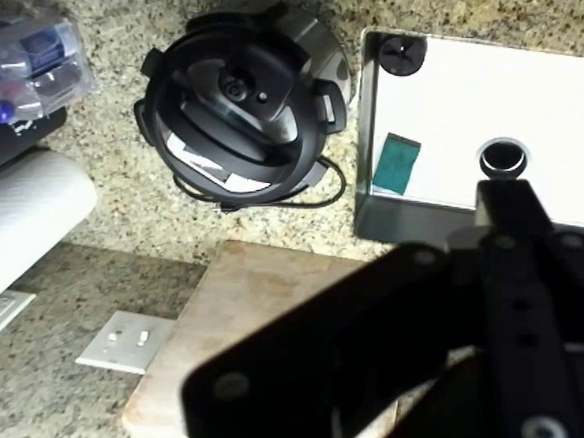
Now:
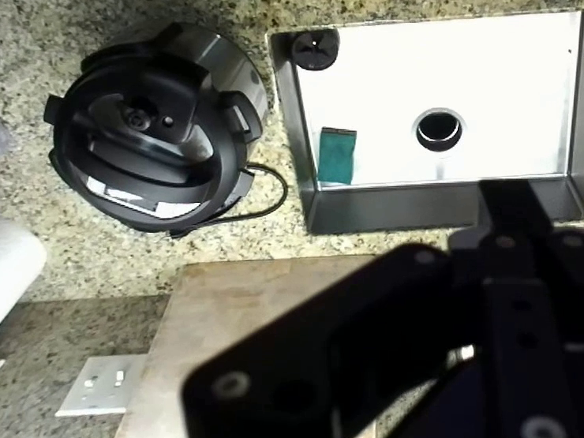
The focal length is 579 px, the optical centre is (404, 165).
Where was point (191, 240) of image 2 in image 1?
[238, 216]
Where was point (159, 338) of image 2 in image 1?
[190, 307]
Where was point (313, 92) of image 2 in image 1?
[388, 96]
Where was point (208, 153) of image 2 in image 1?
[290, 136]
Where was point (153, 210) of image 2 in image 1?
[223, 181]
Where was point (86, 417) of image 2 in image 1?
[104, 370]
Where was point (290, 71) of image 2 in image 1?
[372, 71]
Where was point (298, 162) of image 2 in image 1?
[360, 162]
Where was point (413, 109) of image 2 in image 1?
[482, 134]
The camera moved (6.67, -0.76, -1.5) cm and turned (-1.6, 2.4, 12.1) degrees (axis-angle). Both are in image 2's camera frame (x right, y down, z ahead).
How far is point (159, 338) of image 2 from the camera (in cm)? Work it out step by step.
In image 1: (190, 307)
Lens distortion: small
Corrected for the turn = (190, 307) rotated by (1.6, -2.4, -12.1) degrees = (197, 337)
Parallax in x = 197 - 159 = 38 px
Pixels from centre = 197 - 404 = -207 px
Depth = (focal length * move right - pixels from centre * move ahead) / parallax = (579 * 6.67 - (-207) * (-1.5)) / 38 = (3861.93 - 310.5) / 38 = 3551.43 / 38 = 93.5 cm
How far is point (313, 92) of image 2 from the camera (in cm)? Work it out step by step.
In image 1: (388, 96)
Lens distortion: small
Corrected for the turn = (388, 96) rotated by (1.6, -2.4, -12.1) degrees = (348, 87)
Parallax in x = 348 - 313 = 35 px
Pixels from centre = 348 - 404 = -56 px
Depth = (focal length * move right - pixels from centre * move ahead) / parallax = (579 * 6.67 - (-56) * (-1.5)) / 35 = (3861.93 - 84) / 35 = 3777.93 / 35 = 107.9 cm
